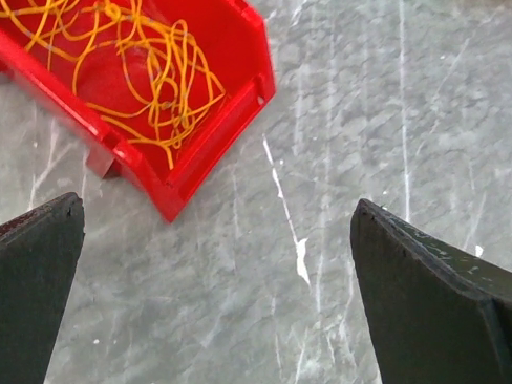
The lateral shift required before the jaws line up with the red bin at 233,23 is 0.003 m to the right.
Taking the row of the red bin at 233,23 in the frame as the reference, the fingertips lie below it.
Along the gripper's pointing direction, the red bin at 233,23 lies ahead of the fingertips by 0.153 m.
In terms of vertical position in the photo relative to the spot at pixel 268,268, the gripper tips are further up.
